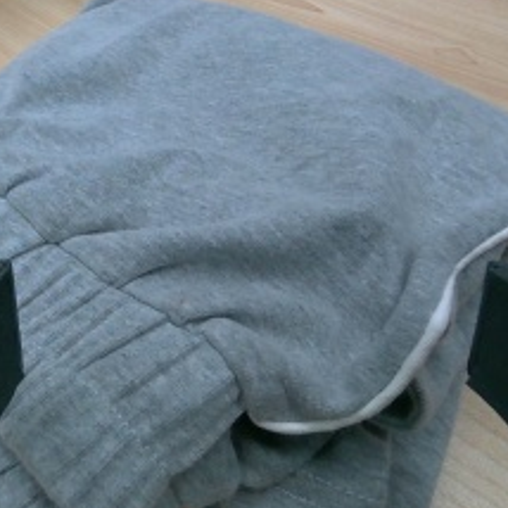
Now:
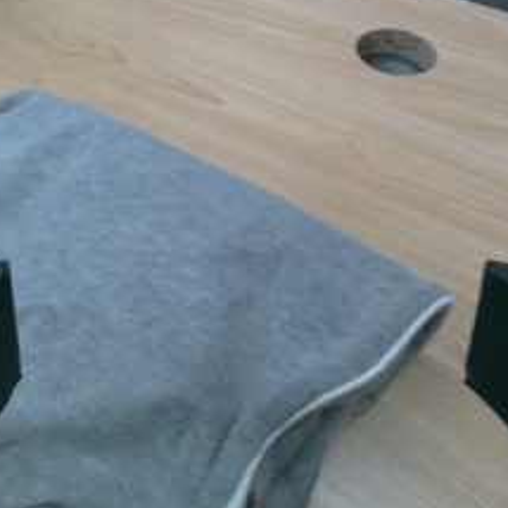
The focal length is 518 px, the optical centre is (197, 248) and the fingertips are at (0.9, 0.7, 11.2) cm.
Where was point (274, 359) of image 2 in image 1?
[439, 205]
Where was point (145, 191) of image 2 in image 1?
[279, 54]
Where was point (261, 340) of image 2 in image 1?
[425, 187]
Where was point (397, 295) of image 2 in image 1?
out of view
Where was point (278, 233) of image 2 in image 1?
[431, 90]
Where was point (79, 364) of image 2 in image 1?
[237, 196]
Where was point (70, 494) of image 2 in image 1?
[251, 305]
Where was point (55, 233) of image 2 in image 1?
[177, 104]
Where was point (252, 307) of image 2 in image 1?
[413, 153]
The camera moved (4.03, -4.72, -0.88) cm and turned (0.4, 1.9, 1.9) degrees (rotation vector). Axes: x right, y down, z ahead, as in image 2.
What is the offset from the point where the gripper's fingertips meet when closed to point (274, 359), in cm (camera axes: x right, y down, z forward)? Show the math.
Same point in image 1: (439, 205)
Lens distortion: small
Corrected for the turn = (439, 205) rotated by (-0.4, -1.9, -1.9) degrees = (417, 202)
Shift in y = 202 - 359 = -157 px
Pixels from centre = 202 - 248 = -46 px
Depth = (focal length * move down - pixels from centre * move ahead) / shift = (518 * (-4.72) - (-46) * (-0.88)) / (-157) = (-2444.96 - 40.48) / (-157) = -2485.44 / (-157) = 15.8 cm
Right of the camera = (x - centre x) * depth / focal length = (274 - 197) * 15.8 / 518 = 2.3 cm
Down from the camera = (y - centre y) * depth / focal length = (359 - 248) * 15.8 / 518 = 3.4 cm
Offset = (right, down, depth) - fingertips = (2.3, 3.4, 15.8) - (0.9, 0.7, 11.2) = (1.4, 2.7, 4.6) cm
Between the fingers? no
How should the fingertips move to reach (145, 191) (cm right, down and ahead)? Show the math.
Same point in image 1: (279, 54)
Lens distortion: small
Corrected for the turn = (279, 54) rotated by (-0.4, -1.9, -1.9) degrees = (255, 57)
Shift in y = 57 - 191 = -134 px
Pixels from centre = 57 - 248 = -191 px
Depth = (focal length * move down - pixels from centre * move ahead) / shift = (518 * (-4.72) - (-191) * (-0.88)) / (-134) = (-2444.96 - 168.08) / (-134) = -2613.04 / (-134) = 19.5 cm
Right of the camera = (x - centre x) * depth / focal length = (145 - 197) * 19.5 / 518 = -2.0 cm
Down from the camera = (y - centre y) * depth / focal length = (191 - 248) * 19.5 / 518 = -2.1 cm
Offset = (right, down, depth) - fingertips = (-2.0, -2.1, 19.5) - (0.9, 0.7, 11.2) = (-2.9, -2.8, 8.3) cm
Between the fingers? no
